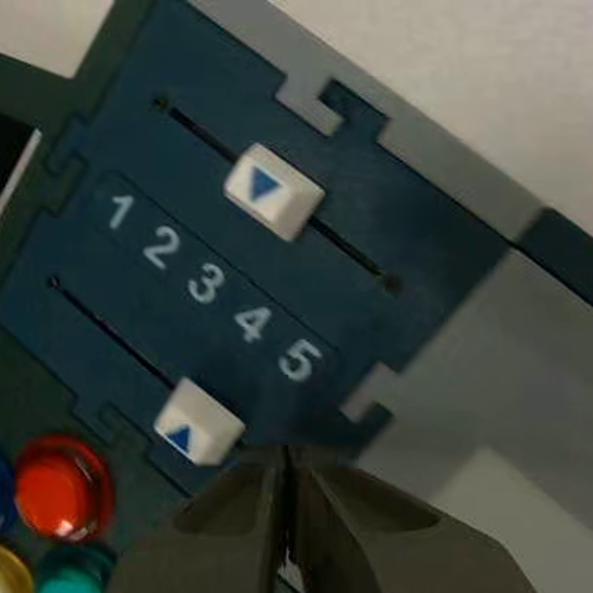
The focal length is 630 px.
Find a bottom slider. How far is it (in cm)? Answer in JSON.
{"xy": [198, 422], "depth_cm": 14.8}
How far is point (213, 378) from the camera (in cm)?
15.9
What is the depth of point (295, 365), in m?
0.152
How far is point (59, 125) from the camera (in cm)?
16.1
